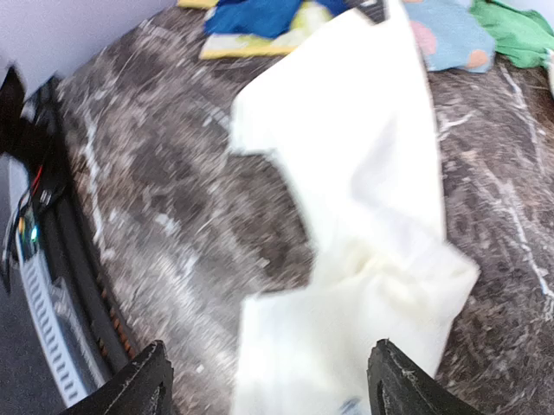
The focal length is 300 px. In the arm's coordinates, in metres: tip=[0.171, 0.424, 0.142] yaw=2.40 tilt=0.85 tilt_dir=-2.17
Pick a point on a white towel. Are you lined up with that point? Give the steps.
White towel: pixel (339, 112)
Where the gripper would land, going straight down: (297, 339)
Offset right in the picture ≈ 0.045 m
Offset up in the picture ≈ 0.177 m
Picture right, in the arm's axes = (cos(yaw), sin(yaw)) = (cos(2.40), sin(2.40)) = (-0.737, 0.675)
Picture up, in the arm's axes = (-sin(yaw), cos(yaw)) = (-0.675, -0.737)
Move = offset right * picture right + offset up * picture up = 0.045 * (-0.737, 0.675) + 0.177 * (-0.675, -0.737) = (-0.153, -0.100) m
Goal = tip + move = (0.171, 0.424) + (-0.153, -0.100) = (0.018, 0.324) m
Distance to move = sqrt((-0.153)^2 + (-0.100)^2) = 0.183 m
Lined up (within 0.02 m)? 0.183 >= 0.02, so no
